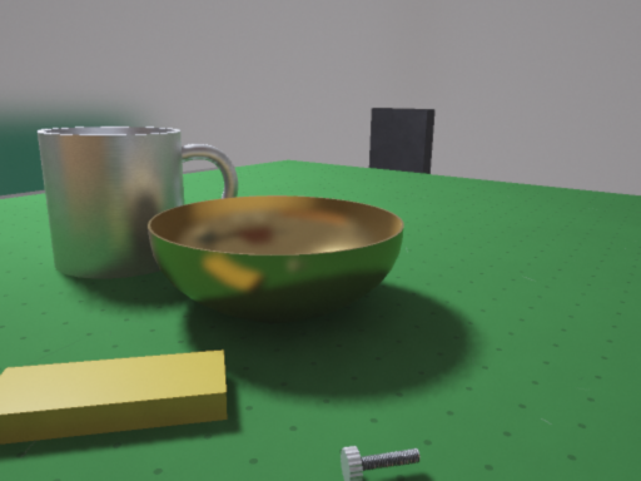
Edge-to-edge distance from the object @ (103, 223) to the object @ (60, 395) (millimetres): 119
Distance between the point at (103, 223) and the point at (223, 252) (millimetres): 124
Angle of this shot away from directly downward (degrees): 74
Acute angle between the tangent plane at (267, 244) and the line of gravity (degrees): 44
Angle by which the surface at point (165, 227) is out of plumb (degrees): 7
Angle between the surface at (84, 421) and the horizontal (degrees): 90
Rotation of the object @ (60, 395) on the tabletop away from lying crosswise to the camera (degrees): 12
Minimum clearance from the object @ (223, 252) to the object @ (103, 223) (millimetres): 26
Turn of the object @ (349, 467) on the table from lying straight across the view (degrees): 13
